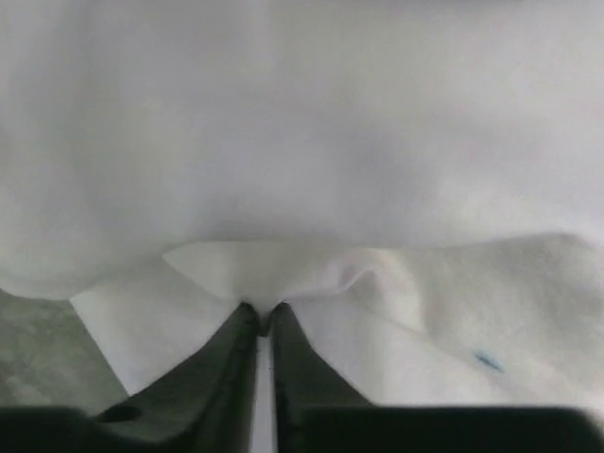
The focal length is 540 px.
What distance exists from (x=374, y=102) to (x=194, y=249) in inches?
2.42

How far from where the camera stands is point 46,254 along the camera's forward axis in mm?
147

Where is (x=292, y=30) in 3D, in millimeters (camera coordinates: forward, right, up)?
(132, -2, 47)

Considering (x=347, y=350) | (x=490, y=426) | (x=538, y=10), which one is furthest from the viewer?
(x=347, y=350)

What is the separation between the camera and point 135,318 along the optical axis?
0.156m

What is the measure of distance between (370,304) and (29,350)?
0.336ft

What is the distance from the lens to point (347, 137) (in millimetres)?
134

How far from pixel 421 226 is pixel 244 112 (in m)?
0.053

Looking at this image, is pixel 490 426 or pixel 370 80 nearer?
pixel 490 426

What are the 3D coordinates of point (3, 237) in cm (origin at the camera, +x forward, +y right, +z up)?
(14.6, -8.3, -0.3)

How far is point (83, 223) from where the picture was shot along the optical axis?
0.146 meters

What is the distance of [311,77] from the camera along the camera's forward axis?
13.3 centimetres

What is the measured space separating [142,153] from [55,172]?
0.026 metres

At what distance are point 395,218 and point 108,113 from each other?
0.079m

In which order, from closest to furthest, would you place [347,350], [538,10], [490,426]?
[490,426] < [538,10] < [347,350]

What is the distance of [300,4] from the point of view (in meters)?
0.131

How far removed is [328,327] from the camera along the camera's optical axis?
0.153 meters

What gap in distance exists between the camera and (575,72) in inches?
5.08

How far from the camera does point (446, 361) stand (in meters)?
0.155

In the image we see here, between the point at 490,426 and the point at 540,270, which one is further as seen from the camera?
the point at 540,270

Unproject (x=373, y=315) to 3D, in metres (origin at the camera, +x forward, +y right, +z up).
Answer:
(0.152, 0.020, -0.025)

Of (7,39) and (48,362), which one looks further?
(48,362)

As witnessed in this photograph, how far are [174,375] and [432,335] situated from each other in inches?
3.34
